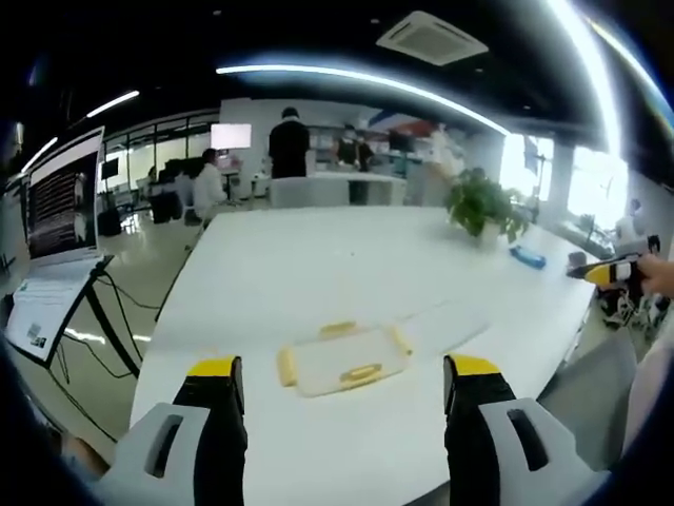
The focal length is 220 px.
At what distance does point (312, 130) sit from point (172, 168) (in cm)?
321.3

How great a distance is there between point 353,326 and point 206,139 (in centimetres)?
548.7

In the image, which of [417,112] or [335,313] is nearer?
[335,313]

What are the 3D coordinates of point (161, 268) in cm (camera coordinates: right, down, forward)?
(-215.4, 18.1, 200.6)

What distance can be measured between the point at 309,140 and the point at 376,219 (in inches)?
70.45

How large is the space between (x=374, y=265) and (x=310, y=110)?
189.63 inches

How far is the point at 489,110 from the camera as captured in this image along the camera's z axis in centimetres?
341.9

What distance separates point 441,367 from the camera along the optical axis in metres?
0.30

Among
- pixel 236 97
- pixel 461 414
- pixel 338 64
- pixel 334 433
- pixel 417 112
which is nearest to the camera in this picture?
pixel 461 414

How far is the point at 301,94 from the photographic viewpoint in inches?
153.34

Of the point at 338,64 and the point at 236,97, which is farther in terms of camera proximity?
the point at 236,97

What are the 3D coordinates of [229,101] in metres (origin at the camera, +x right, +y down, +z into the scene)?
(-2.487, -3.291, 3.579)

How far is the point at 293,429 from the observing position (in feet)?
0.66

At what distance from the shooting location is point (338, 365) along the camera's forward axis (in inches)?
11.95

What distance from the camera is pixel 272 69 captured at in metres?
2.43

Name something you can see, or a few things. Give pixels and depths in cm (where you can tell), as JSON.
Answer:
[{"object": "clear lid", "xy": [447, 326]}, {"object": "laptop", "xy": [57, 242]}, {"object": "potted plant", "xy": [488, 211], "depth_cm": 70.8}, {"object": "clear plastic container", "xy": [343, 357]}, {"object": "blue packet", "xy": [528, 260], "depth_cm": 67.4}]

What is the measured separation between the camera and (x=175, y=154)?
3.81 meters

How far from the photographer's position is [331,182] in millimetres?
1202
